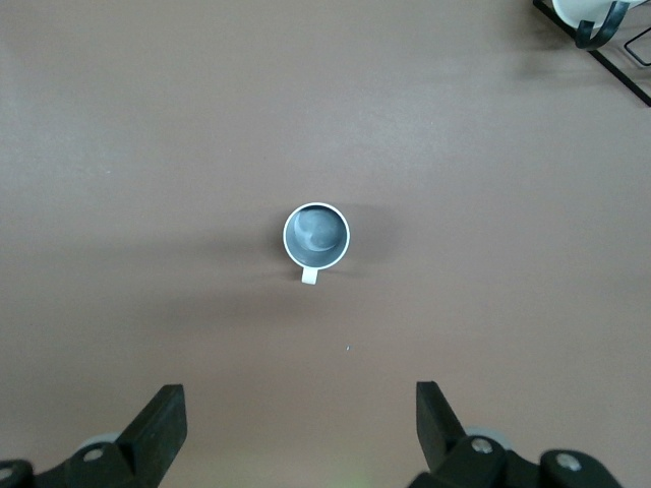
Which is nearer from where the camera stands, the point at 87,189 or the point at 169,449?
the point at 169,449

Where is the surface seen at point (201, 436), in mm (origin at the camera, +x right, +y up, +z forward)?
(-206, -312, 638)

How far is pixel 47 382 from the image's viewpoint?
0.625 metres

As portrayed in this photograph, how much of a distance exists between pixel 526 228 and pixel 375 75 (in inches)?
12.09

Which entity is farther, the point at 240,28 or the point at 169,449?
the point at 240,28

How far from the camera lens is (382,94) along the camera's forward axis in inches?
21.37

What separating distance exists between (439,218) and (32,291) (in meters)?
0.628

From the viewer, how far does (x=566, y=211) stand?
0.566 meters

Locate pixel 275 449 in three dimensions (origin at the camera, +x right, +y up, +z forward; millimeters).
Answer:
(-87, -334, 640)

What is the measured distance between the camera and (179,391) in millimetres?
149

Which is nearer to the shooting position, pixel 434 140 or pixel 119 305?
pixel 434 140

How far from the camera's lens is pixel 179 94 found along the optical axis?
0.547 m

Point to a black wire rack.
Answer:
(610, 57)

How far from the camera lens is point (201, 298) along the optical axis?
1.961 ft

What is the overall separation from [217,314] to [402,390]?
0.312 m

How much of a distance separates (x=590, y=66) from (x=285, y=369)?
616 millimetres

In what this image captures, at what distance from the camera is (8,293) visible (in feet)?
1.967

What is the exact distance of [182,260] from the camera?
1.929 feet
